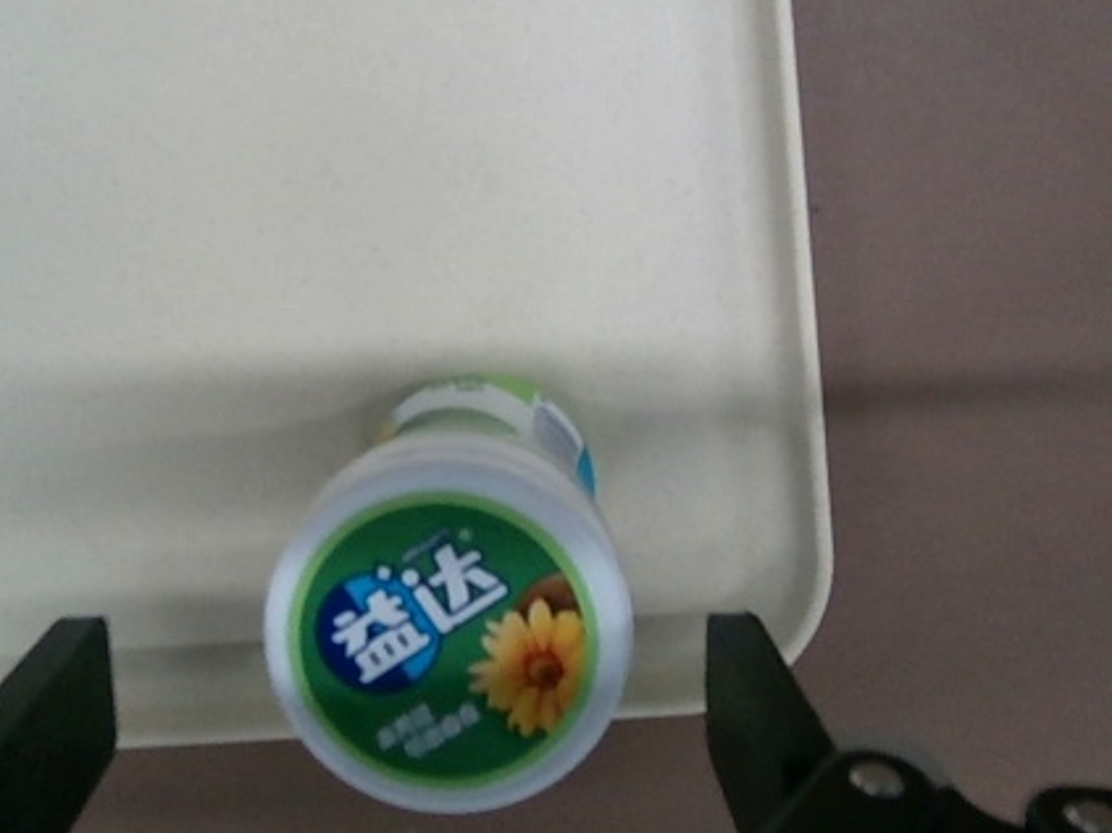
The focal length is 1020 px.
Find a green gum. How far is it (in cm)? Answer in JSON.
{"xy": [448, 655], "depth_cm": 15.0}
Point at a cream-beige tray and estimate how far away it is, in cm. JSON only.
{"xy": [156, 43], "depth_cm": 22.6}
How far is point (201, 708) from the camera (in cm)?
23.8
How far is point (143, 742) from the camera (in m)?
0.23
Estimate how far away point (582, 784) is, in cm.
23.6
